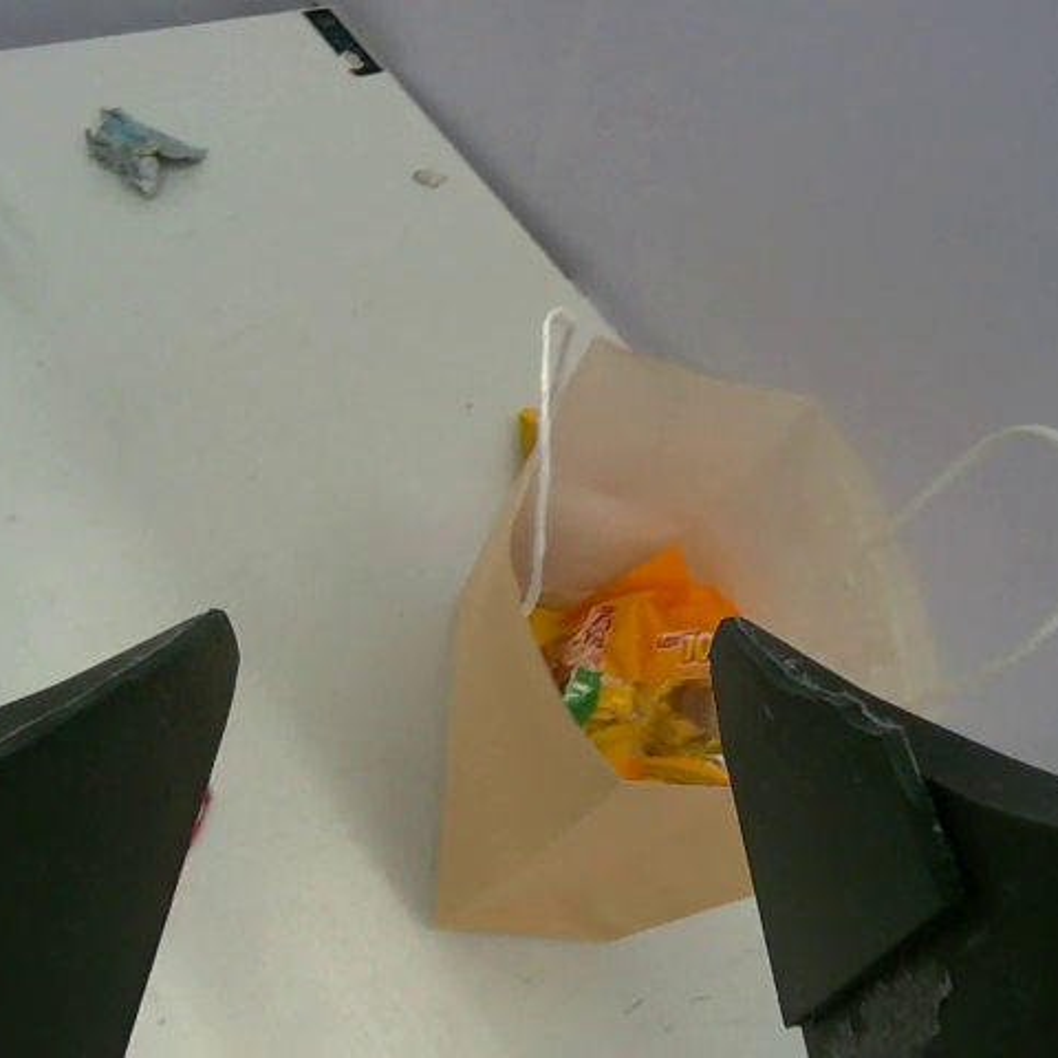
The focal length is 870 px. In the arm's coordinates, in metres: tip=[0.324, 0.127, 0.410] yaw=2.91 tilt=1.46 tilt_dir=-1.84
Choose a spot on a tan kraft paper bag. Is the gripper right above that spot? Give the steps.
Tan kraft paper bag: pixel (732, 472)
Spot straight below the gripper: (305, 948)
Error right in the picture ≈ 0.172 m
Error up in the picture ≈ 0.200 m
Picture right, in the arm's axes = (cos(yaw), sin(yaw)) = (cos(2.91), sin(2.91)) = (-0.973, 0.230)
Picture up, in the arm's axes = (-sin(yaw), cos(yaw)) = (-0.230, -0.973)
Move = error right × picture right + error up × picture up = 0.172 × (-0.973, 0.230) + 0.200 × (-0.230, -0.973) = (-0.213, -0.155) m
Target = tip + move = (0.324, 0.127) + (-0.213, -0.155) = (0.111, -0.028) m
Distance to move = √((-0.213)² + (-0.155)²) = 0.263 m
Lined up (within 0.02 m)? 0.263 ≥ 0.02, so no
